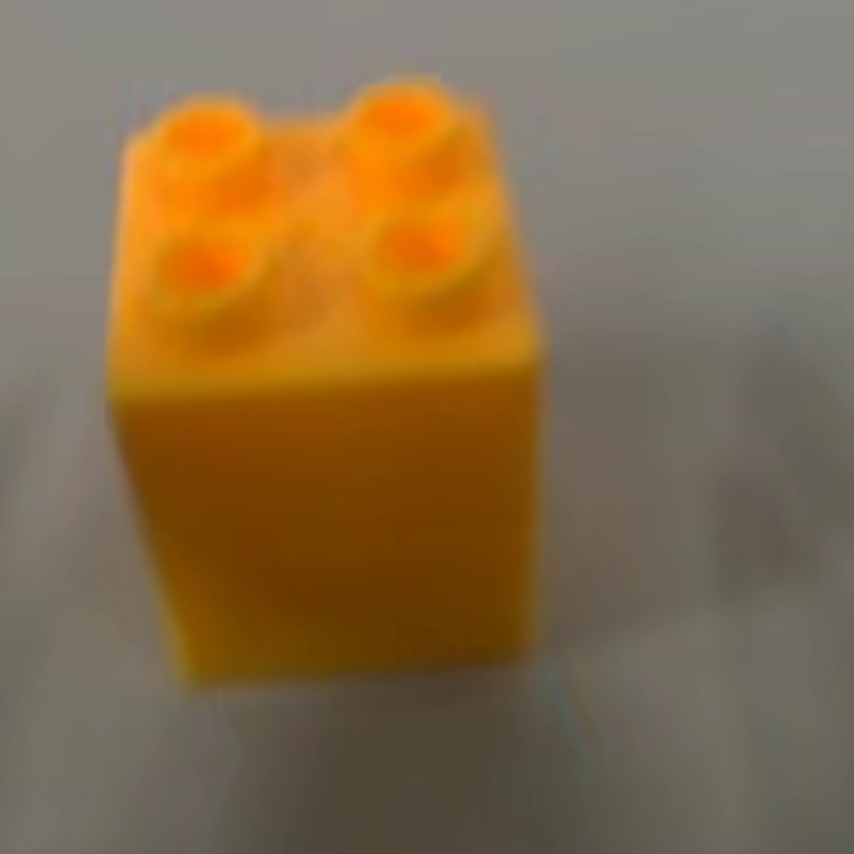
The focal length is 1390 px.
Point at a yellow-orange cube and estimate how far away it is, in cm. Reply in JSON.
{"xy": [323, 323], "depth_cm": 10.0}
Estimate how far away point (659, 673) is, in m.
0.116
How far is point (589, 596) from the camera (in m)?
0.122
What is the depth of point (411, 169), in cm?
10.8
